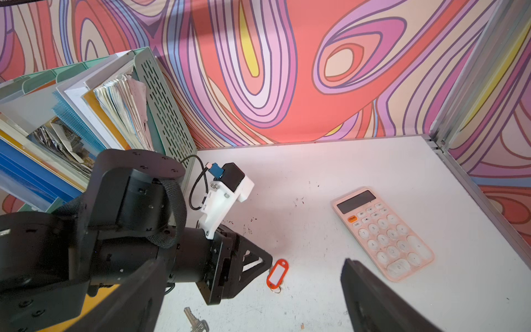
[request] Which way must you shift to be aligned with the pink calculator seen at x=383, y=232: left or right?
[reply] right
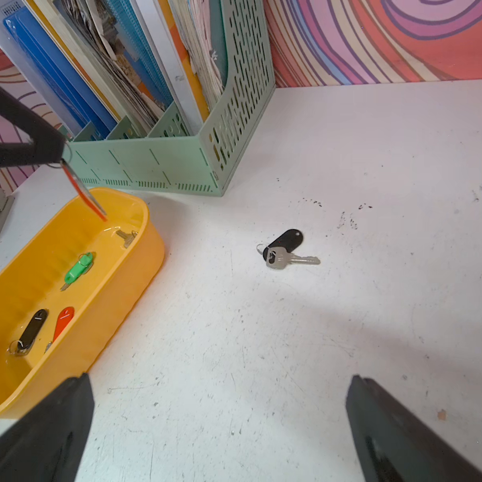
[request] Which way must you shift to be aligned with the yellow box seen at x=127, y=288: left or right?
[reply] left
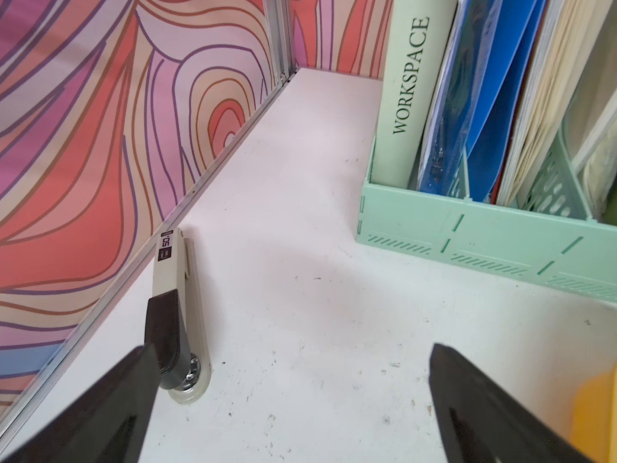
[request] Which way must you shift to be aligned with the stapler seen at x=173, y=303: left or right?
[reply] left
